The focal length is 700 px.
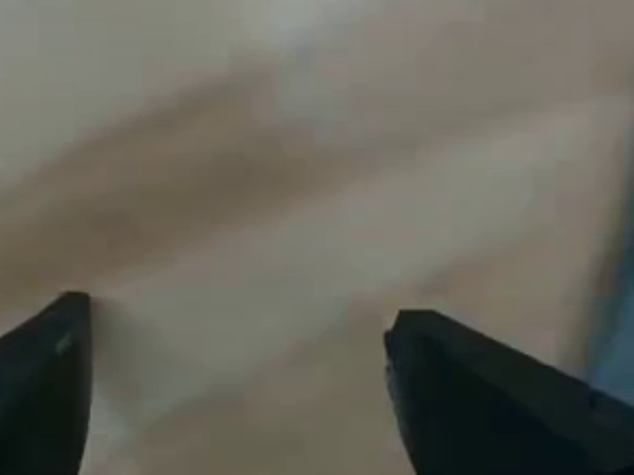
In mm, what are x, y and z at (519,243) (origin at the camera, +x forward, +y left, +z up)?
(120, -32, -1)

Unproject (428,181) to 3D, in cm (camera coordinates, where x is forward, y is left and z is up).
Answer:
(11.3, -1.7, 0.9)

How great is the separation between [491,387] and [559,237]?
0.047 m

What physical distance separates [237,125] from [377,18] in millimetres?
26

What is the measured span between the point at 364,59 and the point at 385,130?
0.037 ft

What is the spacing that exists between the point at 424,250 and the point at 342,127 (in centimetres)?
2.4

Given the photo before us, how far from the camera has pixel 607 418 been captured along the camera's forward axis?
0.250 feet

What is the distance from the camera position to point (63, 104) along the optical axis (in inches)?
3.75

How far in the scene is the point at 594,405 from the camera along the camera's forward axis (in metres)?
0.079

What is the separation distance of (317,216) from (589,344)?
0.054 meters

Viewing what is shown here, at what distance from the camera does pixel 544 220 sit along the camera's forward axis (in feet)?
0.395

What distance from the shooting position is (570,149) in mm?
118

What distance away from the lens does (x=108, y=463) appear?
0.372ft

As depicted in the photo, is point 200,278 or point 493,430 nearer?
point 493,430

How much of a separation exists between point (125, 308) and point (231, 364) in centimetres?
2.0

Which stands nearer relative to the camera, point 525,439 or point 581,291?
point 525,439

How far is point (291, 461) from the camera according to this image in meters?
0.122

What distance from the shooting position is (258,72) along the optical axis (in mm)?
101

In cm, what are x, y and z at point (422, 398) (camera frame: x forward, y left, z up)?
(9.9, -1.3, -2.2)

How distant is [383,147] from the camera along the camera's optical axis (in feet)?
0.360
